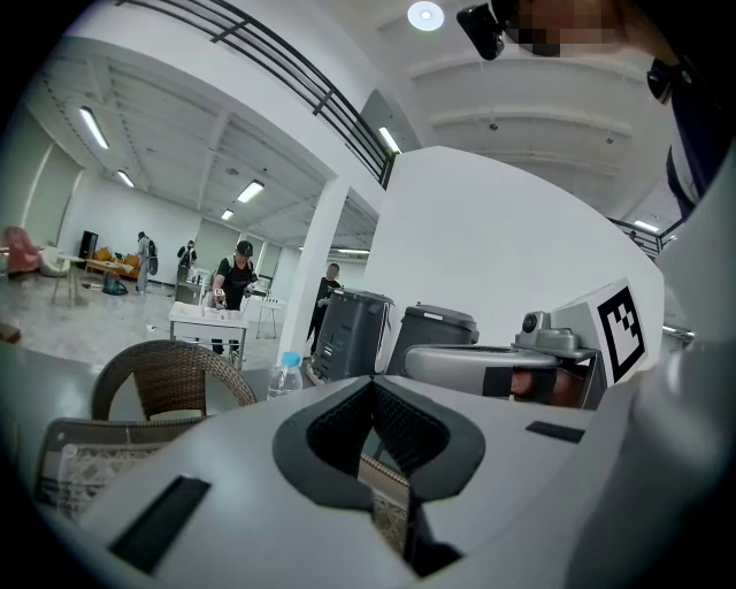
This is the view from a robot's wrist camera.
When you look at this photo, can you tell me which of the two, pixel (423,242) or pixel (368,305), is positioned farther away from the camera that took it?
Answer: pixel (423,242)
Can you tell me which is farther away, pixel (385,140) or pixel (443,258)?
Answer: pixel (385,140)
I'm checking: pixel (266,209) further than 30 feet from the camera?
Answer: No.
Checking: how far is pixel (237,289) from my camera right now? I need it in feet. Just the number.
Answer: 5.7
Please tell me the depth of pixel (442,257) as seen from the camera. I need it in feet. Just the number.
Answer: 6.4
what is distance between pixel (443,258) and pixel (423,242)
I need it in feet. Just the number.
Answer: 1.1
